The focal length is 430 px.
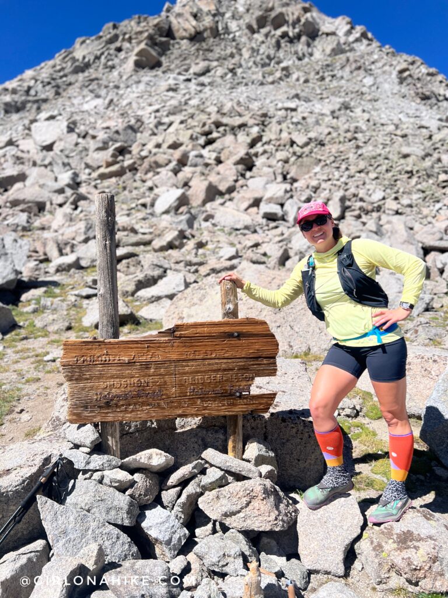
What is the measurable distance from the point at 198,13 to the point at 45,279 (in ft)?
129

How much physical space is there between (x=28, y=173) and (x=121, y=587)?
2351 cm

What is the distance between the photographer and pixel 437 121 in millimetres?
26453

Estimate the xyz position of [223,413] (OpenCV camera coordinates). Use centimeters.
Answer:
(0, 122, 457)

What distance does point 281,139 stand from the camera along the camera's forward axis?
901 inches

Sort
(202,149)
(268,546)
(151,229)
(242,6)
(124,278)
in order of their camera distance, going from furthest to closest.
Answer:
1. (242,6)
2. (202,149)
3. (151,229)
4. (124,278)
5. (268,546)

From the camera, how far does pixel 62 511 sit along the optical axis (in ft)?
13.2

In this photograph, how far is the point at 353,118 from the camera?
86.7 feet

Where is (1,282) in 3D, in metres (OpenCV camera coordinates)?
(-6.38, -0.48, 12.27)

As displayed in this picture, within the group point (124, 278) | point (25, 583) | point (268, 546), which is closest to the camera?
point (25, 583)

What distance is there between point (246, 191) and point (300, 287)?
48.8ft

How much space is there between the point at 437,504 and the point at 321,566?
158 cm

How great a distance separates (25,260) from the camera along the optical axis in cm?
1380

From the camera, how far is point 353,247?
382cm

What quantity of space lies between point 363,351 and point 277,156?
1911 cm

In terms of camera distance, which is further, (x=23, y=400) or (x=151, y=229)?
(x=151, y=229)

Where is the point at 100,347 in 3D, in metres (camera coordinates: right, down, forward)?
(-1.26, 0.49, 4.36)

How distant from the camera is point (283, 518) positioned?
4277 mm

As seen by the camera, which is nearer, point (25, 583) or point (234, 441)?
point (25, 583)

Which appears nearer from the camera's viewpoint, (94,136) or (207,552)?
(207,552)

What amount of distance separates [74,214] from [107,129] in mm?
11928

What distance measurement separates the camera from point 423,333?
904 cm

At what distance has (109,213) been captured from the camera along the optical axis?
4734 millimetres
